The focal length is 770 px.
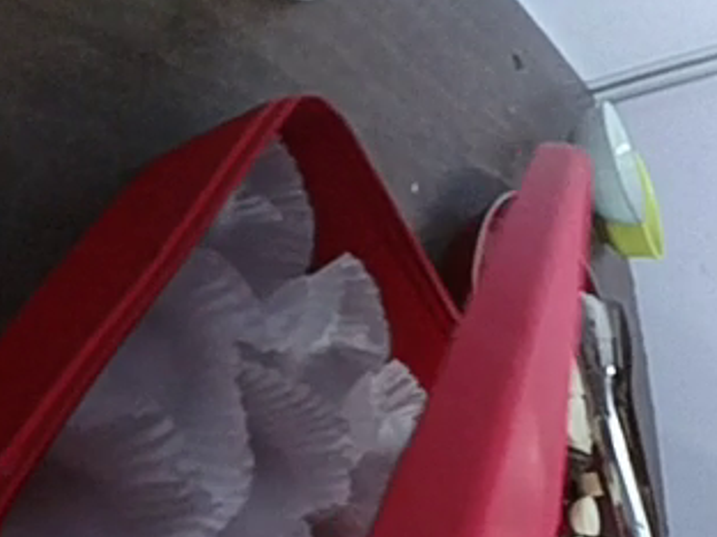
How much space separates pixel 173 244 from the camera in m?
0.166

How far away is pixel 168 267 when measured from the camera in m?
0.160

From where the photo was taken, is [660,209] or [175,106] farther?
[660,209]

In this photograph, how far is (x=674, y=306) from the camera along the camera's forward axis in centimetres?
87.2

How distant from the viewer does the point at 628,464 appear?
502mm

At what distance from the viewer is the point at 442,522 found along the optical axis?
79 mm

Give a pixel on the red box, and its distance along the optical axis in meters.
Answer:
(63, 395), 0.132 meters

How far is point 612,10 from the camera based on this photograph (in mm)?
791

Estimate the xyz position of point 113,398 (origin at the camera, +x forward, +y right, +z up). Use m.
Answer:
(0.191, -0.063, -0.032)

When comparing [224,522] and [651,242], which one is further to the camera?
[651,242]

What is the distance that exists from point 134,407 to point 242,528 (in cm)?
4.9

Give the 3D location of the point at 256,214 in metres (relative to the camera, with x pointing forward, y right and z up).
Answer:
(0.247, -0.033, 0.018)

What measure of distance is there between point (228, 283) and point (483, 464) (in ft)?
0.498

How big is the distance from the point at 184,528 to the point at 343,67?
0.844ft

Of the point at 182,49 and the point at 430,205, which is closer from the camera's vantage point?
the point at 182,49

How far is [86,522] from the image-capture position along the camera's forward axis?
0.175m

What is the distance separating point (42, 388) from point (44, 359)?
0.046 ft

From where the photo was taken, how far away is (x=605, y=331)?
527 millimetres

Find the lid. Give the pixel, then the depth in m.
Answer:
[490, 492], 0.084 m
